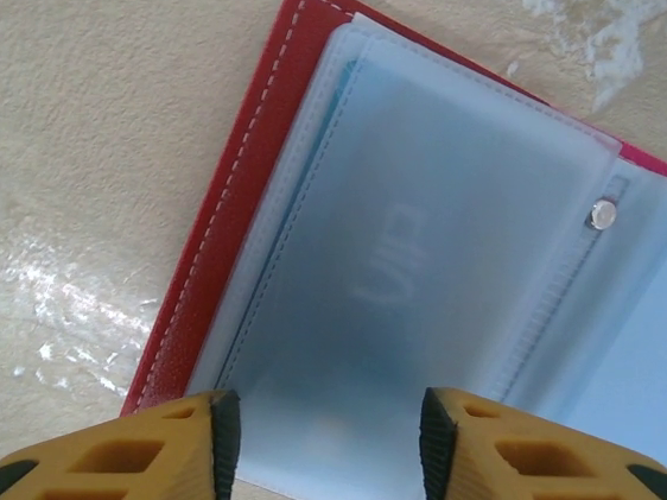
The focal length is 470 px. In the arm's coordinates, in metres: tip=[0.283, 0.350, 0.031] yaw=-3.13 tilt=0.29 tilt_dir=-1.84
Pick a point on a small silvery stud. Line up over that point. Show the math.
Small silvery stud: at (599, 214)
Where the gripper would land: (326, 385)
Error right in the picture ≈ 0.060 m
Error up in the picture ≈ 0.037 m
Picture right, in the arm's axes = (cos(yaw), sin(yaw)) = (cos(-3.13), sin(-3.13)) = (-1.000, -0.012)
Picture up, in the arm's axes = (-sin(yaw), cos(yaw)) = (0.012, -1.000)
Move = error right * picture right + error up * picture up = 0.060 * (-1.000, -0.012) + 0.037 * (0.012, -1.000) = (-0.060, -0.038) m
Target = tip + move = (0.283, 0.350) + (-0.060, -0.038) = (0.223, 0.312) m
Length of the move = sqrt((-0.060)^2 + (-0.038)^2) = 0.071 m
Already lined up (within 0.02 m)? 0.071 >= 0.02, so no
